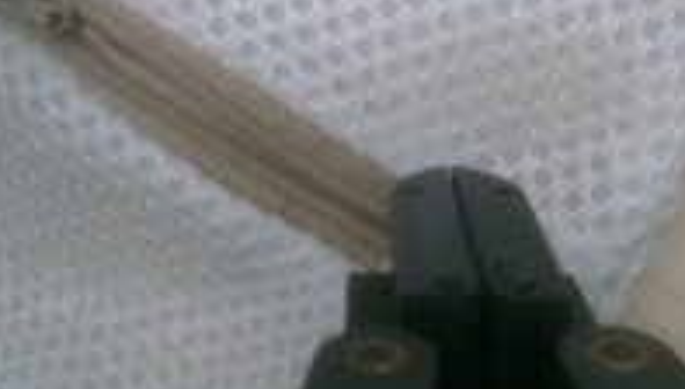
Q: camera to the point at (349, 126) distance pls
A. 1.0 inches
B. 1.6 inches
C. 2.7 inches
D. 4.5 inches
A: D
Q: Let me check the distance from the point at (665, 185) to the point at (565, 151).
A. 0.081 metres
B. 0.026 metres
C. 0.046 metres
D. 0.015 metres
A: D
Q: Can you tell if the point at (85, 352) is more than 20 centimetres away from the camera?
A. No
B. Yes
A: A
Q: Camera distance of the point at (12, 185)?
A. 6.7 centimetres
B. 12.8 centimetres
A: B
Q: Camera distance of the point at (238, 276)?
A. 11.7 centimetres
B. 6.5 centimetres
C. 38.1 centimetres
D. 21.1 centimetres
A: A
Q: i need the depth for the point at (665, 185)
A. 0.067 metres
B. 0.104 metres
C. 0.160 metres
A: B
